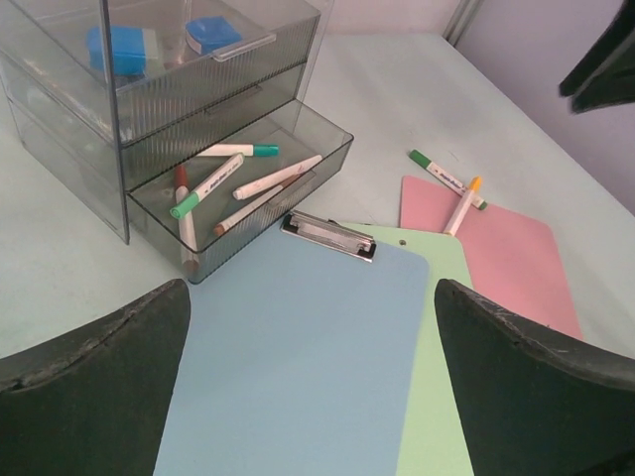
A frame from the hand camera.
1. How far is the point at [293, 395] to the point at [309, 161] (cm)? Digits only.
26.4
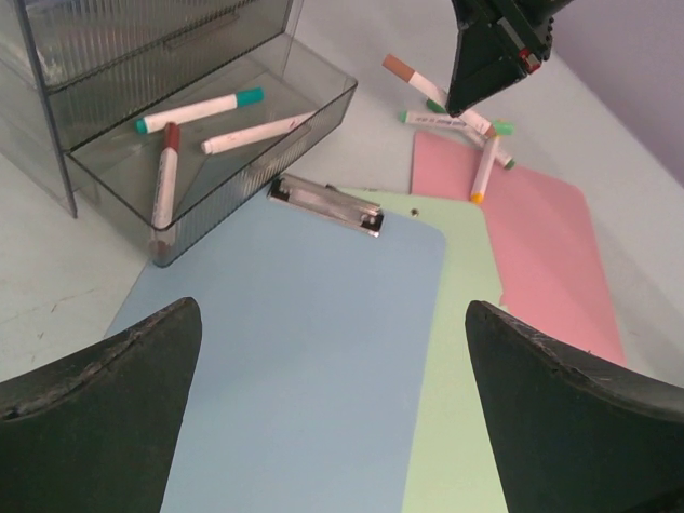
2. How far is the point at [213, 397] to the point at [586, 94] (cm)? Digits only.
66.8
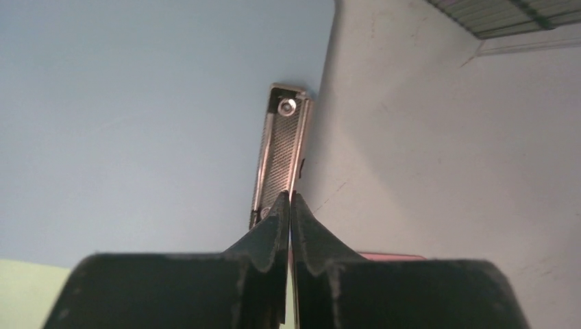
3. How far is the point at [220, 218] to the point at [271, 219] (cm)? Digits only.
12.0
